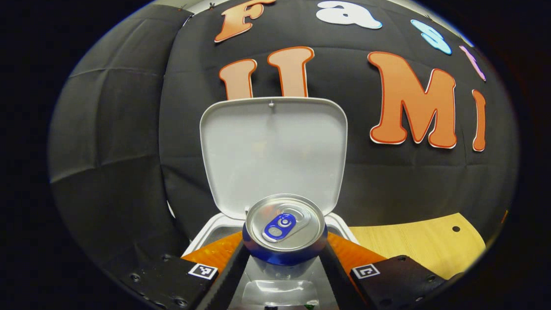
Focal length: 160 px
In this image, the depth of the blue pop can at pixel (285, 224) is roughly 9.8 centimetres.
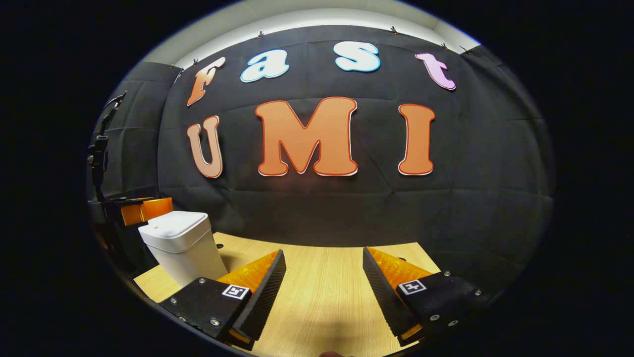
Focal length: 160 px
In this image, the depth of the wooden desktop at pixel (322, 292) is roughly 38.3 centimetres.
